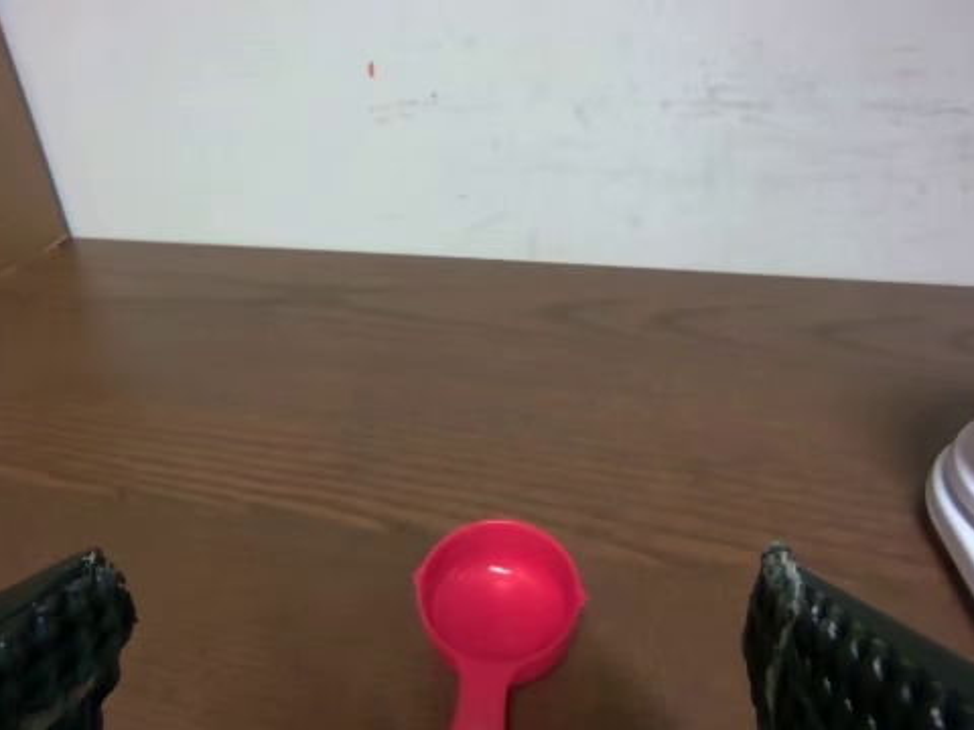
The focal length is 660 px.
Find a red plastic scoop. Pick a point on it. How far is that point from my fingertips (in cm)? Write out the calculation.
Where the fingertips would meet: pixel (436, 598), depth ~ 9.5 cm
Red plastic scoop: pixel (500, 587), depth ~ 28.1 cm
Forward = object depth - fingertip depth = 28.1 - 9.5 = 18.6 cm
Right of the fingertips ~ 2.5 cm
Down from the fingertips ~ 6.1 cm
Straight-line distance = sqrt(forward**2 + right**2 + down**2) = sqrt(18.6**2 + 2.5**2 + 6.1**2) = 19.7 cm
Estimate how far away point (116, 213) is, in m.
0.677
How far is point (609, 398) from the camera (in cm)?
42.2
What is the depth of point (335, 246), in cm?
64.6
